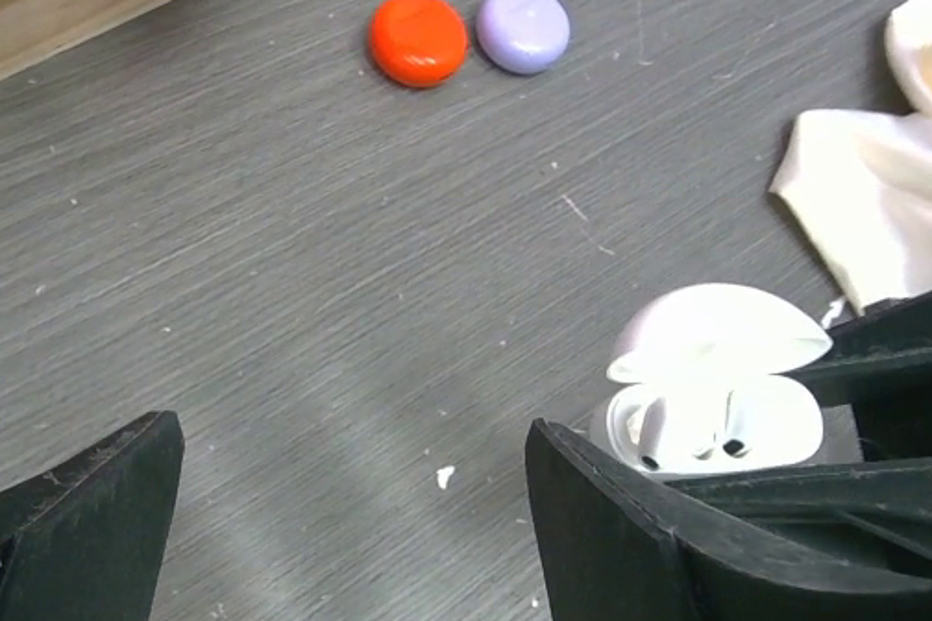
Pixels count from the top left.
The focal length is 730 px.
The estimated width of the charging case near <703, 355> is 4.6 cm.
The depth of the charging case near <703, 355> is 15.5 cm.
